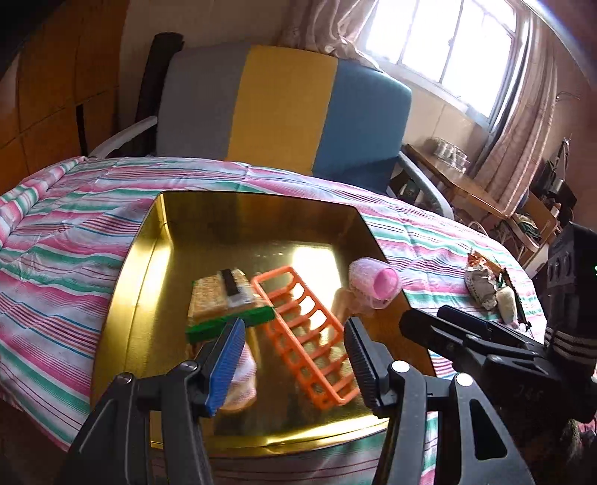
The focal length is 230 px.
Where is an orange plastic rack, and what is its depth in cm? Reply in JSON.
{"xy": [291, 334], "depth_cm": 18.4}
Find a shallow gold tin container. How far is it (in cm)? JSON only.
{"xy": [191, 234], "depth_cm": 28.5}
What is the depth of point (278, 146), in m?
0.88
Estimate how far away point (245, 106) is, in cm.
77.7
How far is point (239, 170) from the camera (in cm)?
42.8
